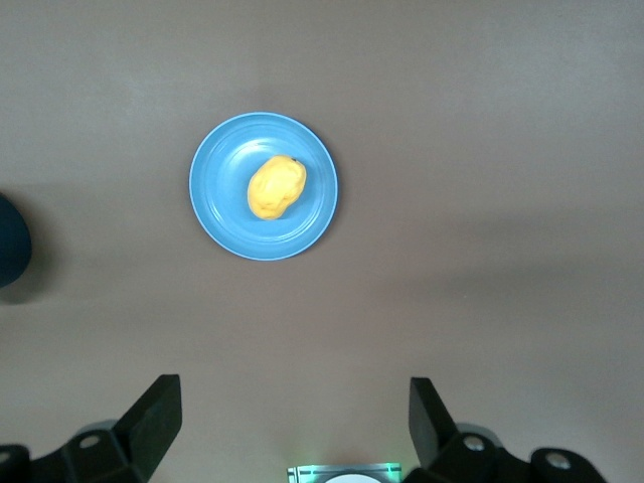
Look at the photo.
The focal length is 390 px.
Could you estimate how far the spot at column 167, row 115 is from the camera in cm? Leave out the unit.
Answer: 52.2
At what distance from the camera does the spot at column 282, row 38 appear in cm? Leave out the unit.
Answer: 49.6
Which is closest to the camera between the spot at column 152, row 401 and the spot at column 53, row 62?
Answer: spot at column 152, row 401
Tell me how far into the scene the spot at column 327, row 64 sits, measured from the camera. Answer in cm. Leave out the unit.
Answer: 50.3
Report the depth value at the spot at column 478, row 30. Answer in cm. Leave out the unit.
Answer: 48.9
How far into the scene is the spot at column 203, row 354, counting from the camera in cm? Leave out the unit.
Answer: 60.6
